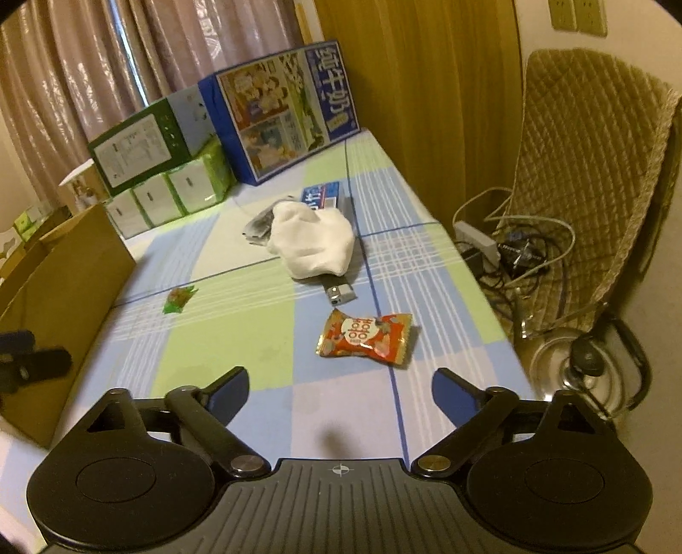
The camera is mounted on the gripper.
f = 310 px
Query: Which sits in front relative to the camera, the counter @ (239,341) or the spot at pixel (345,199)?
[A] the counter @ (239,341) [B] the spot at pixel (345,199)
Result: A
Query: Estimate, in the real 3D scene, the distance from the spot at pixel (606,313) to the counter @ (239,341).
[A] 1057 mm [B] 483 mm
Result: B
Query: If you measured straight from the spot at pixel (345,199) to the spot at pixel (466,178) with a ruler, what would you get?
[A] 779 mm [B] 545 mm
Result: B
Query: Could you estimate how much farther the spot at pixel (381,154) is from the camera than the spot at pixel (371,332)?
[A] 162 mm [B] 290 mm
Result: B
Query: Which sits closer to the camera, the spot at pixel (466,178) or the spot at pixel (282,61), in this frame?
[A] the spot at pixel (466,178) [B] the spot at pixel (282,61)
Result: B
